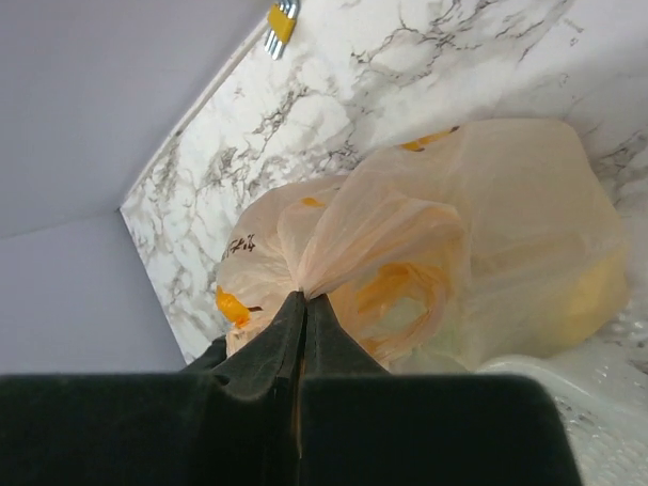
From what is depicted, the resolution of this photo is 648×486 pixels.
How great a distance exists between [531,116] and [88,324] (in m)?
0.823

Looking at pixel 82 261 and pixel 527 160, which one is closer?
pixel 527 160

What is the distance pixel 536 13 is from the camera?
0.257 metres

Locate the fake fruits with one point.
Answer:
(600, 294)

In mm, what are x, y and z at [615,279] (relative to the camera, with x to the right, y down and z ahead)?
(181, 23, 256)

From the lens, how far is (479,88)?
29.4 centimetres

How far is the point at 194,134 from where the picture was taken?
1.849ft

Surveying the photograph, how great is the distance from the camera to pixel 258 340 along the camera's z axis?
99mm

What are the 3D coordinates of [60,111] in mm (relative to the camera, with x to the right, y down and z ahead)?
(-282, -140, 446)

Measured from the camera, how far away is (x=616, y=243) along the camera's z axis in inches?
9.67

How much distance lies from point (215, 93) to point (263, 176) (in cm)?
12.1

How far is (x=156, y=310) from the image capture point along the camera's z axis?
2.894ft

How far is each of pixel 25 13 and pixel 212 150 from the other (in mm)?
256

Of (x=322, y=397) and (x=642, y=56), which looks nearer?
(x=322, y=397)

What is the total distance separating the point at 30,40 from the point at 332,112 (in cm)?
25.2

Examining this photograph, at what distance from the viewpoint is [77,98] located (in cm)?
43.6

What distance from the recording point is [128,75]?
0.431m

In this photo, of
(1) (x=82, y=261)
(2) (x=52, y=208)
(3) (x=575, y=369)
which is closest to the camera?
(3) (x=575, y=369)
